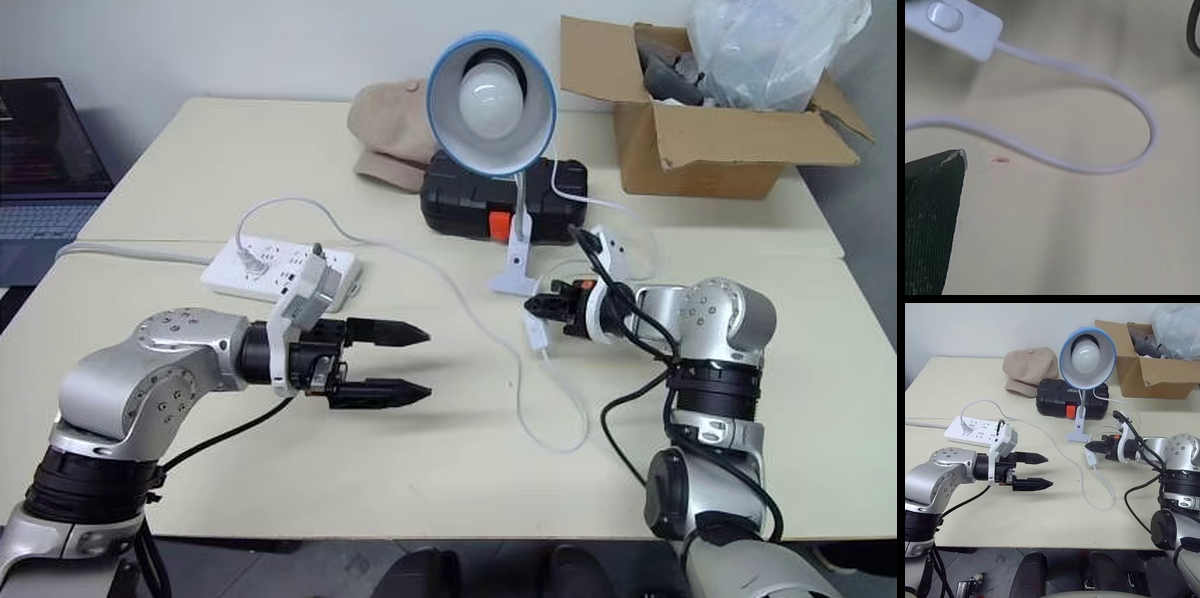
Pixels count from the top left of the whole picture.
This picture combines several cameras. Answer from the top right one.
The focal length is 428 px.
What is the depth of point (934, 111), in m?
0.23
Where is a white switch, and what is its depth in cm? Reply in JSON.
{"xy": [944, 23], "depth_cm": 21.1}
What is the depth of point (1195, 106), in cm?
30.5
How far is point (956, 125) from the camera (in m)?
0.23
